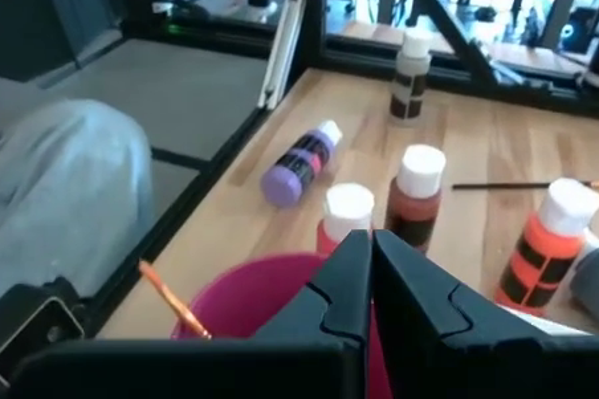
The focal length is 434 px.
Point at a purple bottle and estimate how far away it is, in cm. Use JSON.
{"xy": [302, 163], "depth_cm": 36.1}
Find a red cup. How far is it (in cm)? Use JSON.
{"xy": [264, 293], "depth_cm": 16.1}
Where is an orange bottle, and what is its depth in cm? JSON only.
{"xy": [542, 242], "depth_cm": 25.1}
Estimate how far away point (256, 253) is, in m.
0.32
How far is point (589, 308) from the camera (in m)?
0.28
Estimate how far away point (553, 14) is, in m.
1.39
